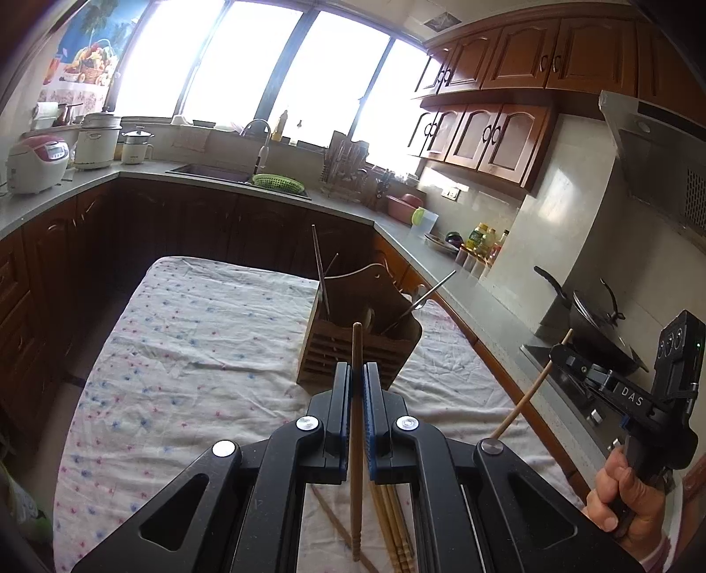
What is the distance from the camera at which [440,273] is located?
96.5 cm

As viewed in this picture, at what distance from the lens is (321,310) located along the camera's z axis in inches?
13.38

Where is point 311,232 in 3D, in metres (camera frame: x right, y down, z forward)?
(-0.234, -0.352, 1.342)

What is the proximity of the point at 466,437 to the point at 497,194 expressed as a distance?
1376mm

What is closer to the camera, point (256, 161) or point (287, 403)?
point (287, 403)

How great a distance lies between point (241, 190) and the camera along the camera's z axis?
3.681 ft

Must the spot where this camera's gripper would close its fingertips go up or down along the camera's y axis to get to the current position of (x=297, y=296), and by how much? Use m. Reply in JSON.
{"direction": "up", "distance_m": 0.046}

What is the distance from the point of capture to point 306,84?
4.756 feet

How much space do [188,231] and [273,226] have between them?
451 mm

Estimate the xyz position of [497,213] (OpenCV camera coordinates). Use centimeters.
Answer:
(76.3, -48.1, 129.6)

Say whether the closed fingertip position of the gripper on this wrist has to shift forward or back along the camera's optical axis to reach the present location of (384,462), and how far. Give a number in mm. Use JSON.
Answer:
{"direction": "back", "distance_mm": 68}

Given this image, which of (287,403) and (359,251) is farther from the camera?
(359,251)

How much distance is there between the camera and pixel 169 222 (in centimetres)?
107.7

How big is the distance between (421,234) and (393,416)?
4.917 ft

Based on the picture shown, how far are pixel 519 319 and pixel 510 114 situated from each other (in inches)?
36.95

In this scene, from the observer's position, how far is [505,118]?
0.919 m

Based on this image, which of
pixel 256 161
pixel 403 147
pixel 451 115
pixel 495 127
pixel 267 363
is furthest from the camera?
pixel 403 147

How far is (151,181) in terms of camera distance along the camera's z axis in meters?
0.932

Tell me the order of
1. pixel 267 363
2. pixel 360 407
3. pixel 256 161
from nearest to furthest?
1. pixel 360 407
2. pixel 267 363
3. pixel 256 161

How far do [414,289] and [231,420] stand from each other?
0.832 meters

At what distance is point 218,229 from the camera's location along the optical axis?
1188 millimetres

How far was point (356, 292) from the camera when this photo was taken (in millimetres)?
380

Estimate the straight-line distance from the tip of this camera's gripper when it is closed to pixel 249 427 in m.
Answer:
0.235

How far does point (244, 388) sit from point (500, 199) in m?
1.500

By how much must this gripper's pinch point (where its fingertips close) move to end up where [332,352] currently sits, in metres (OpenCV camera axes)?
(-0.033, 0.033, 0.228)

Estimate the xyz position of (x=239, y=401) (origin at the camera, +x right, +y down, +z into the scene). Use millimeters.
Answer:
(-152, 128, 310)

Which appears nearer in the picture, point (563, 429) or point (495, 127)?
point (563, 429)
